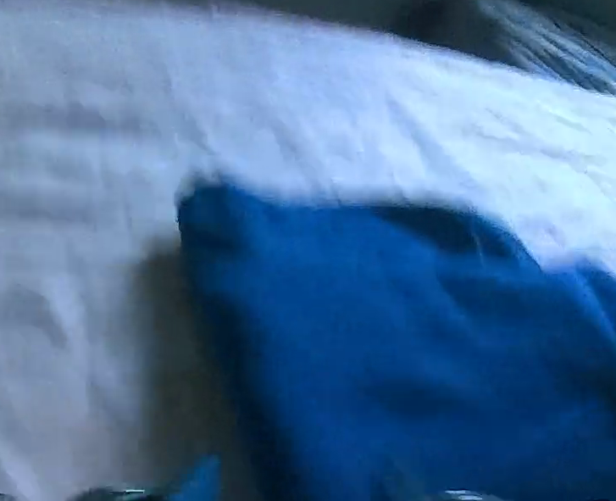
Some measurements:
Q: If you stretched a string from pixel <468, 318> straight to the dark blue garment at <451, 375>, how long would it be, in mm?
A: Approximately 42 mm
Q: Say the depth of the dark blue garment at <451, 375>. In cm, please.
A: Approximately 23.4 cm
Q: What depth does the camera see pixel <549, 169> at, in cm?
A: Approximately 53.2 cm
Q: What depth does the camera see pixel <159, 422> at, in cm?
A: Approximately 23.5 cm
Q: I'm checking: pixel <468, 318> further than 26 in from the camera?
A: No
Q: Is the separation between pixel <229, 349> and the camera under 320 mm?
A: Yes
